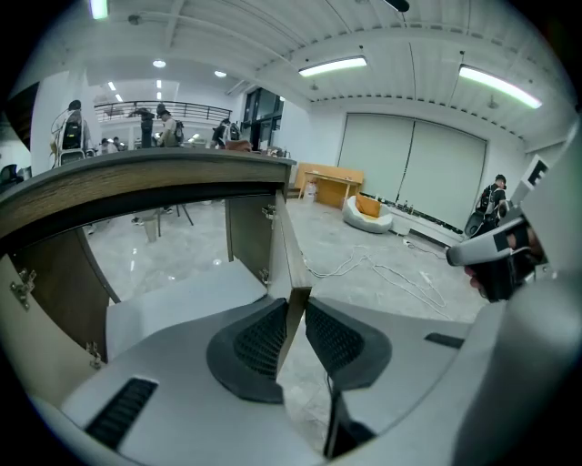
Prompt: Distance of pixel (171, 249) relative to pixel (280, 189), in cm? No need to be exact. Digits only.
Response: 126

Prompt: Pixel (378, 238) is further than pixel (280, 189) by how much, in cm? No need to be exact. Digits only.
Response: 160

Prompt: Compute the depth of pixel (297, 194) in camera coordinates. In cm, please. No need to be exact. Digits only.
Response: 375

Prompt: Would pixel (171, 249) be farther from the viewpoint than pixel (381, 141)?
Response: no

